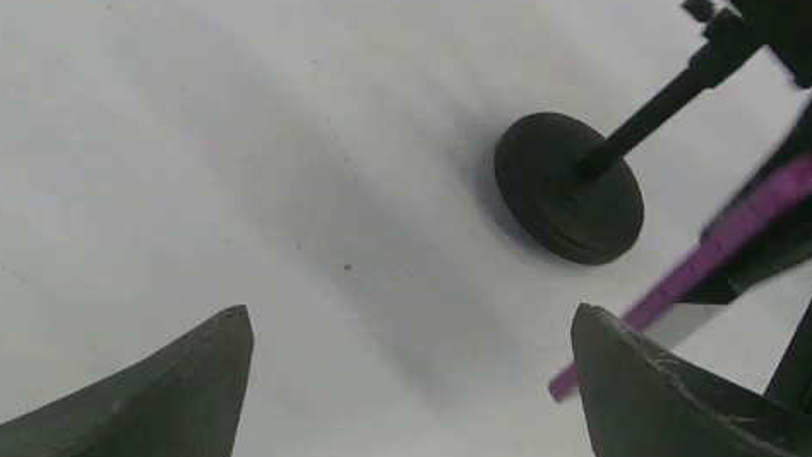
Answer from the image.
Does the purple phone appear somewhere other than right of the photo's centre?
No.

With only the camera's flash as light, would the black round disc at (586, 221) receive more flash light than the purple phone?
No.

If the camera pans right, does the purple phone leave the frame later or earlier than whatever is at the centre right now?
Later.

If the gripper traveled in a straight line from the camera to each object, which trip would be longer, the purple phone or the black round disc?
The black round disc.

